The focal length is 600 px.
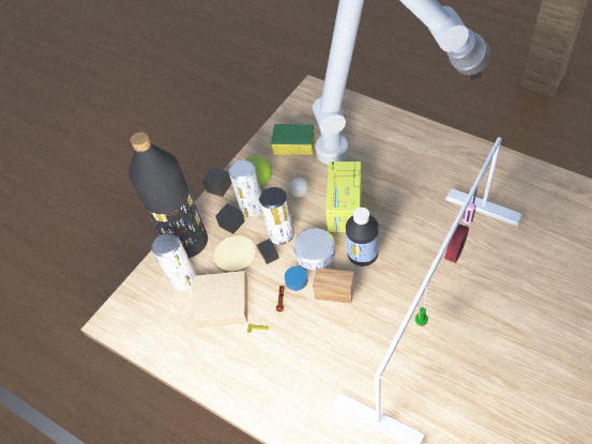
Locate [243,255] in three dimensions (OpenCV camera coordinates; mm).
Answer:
(-107, 68, 1254)

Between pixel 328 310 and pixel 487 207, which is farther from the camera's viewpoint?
pixel 487 207

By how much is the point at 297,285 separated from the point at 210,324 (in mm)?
180

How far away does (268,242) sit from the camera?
4.091 feet

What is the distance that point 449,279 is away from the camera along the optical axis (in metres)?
1.169

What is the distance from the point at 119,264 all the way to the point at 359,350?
154.0cm

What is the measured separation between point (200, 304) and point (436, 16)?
68.7 centimetres

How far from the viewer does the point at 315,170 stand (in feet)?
4.501

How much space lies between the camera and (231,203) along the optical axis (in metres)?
1.342

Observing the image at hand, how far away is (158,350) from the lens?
1.156 meters

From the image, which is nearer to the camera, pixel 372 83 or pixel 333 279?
pixel 333 279

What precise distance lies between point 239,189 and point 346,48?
0.350 meters

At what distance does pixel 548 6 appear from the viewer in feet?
7.828

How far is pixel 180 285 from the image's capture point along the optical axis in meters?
1.203

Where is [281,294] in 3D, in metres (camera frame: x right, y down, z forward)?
(-0.029, 0.142, 1.181)

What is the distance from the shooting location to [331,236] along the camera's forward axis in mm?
1219
